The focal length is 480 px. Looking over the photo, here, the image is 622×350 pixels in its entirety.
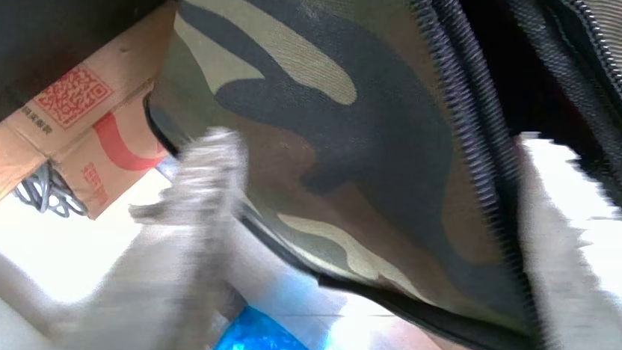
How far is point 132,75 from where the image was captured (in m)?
0.547

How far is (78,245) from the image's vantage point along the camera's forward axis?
1067 mm

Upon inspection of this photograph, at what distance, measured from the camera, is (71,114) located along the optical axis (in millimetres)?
516

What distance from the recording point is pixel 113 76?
539 mm
